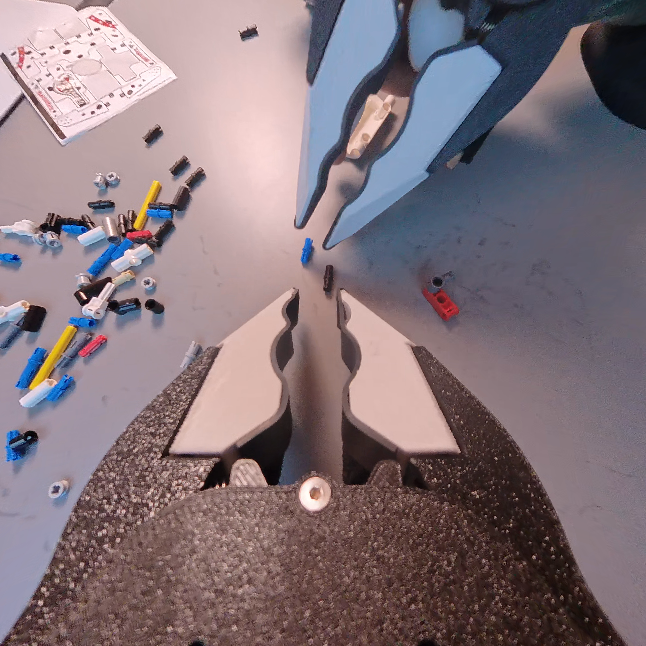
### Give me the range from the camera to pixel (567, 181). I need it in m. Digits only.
0.181

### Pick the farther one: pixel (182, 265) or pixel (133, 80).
pixel (133, 80)

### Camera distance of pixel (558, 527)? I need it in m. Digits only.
0.051

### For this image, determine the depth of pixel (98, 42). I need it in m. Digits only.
0.242

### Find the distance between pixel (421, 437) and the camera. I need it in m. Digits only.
0.067

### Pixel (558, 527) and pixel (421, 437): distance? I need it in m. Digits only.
0.028

